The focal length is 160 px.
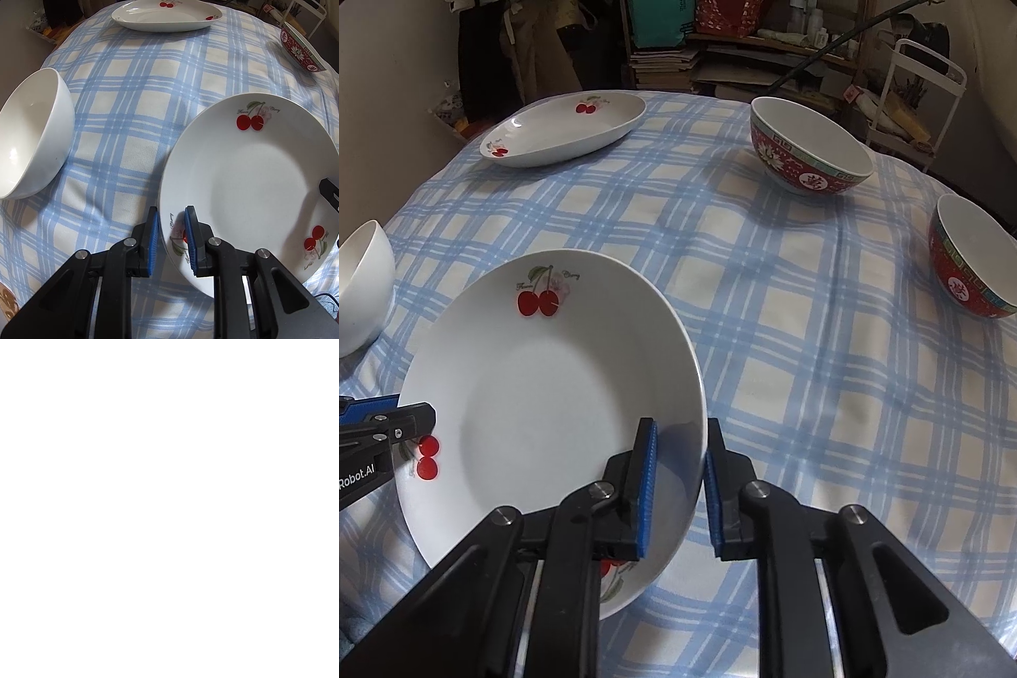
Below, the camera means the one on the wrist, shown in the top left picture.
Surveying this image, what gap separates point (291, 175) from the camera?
0.128 metres

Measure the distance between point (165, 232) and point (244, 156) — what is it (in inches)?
3.70

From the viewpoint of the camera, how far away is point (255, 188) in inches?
5.14

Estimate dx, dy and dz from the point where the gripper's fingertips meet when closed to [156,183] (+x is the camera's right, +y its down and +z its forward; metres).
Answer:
(-0.013, -0.023, 0.009)

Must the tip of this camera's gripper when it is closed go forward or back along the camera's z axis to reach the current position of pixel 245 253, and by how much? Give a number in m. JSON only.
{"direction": "back", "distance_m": 0.061}

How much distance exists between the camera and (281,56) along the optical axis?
0.555 ft

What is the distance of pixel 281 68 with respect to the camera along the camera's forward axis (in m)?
0.159

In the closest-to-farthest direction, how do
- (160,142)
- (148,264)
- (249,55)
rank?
(148,264) → (160,142) → (249,55)

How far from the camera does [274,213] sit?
0.126 meters

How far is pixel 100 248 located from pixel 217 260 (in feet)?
0.364

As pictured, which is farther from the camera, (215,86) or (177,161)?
(215,86)

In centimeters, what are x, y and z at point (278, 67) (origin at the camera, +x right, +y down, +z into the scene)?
(15.9, -15.1, 15.9)

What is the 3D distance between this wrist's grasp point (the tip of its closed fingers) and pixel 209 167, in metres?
0.049

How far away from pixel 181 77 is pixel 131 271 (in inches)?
6.85

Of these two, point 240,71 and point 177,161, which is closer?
point 177,161

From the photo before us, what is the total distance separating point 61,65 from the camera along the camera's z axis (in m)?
0.181

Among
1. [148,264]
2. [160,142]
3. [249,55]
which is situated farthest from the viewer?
[249,55]

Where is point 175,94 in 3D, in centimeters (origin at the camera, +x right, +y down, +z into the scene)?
(0.6, -7.4, 14.7)

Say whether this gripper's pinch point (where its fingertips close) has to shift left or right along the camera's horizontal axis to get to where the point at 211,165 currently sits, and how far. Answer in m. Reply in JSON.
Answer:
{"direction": "right", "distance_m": 0.033}

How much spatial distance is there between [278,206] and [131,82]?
197 mm

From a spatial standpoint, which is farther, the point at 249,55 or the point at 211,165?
the point at 249,55

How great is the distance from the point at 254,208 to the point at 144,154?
0.111 meters

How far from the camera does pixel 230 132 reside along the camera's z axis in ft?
0.427

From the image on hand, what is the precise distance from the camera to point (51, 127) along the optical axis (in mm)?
88

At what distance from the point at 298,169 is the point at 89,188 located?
0.684 feet

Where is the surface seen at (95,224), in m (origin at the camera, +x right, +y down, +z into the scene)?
(-0.069, 0.051, 0.132)

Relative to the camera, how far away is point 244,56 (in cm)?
16.3
